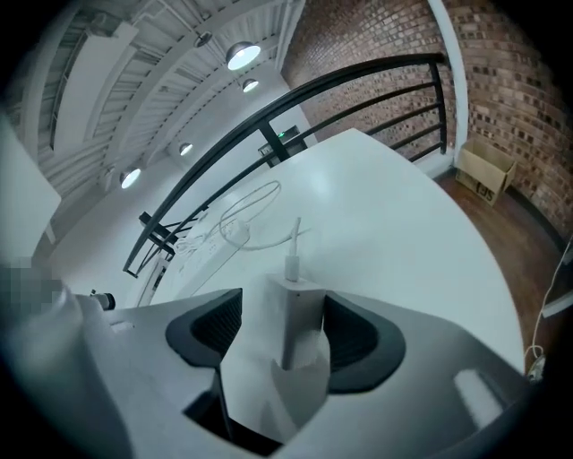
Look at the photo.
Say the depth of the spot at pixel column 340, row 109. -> Looks like 2101 mm.
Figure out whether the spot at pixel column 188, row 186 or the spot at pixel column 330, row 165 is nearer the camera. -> The spot at pixel column 330, row 165 is nearer.
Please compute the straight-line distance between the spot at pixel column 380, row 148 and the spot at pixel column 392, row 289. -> It's about 244 mm.
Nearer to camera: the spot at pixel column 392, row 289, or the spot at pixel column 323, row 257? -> The spot at pixel column 392, row 289 is closer to the camera.
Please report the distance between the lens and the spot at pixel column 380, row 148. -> Somewhere near 200 mm.
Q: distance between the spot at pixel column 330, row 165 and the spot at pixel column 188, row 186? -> 912 mm
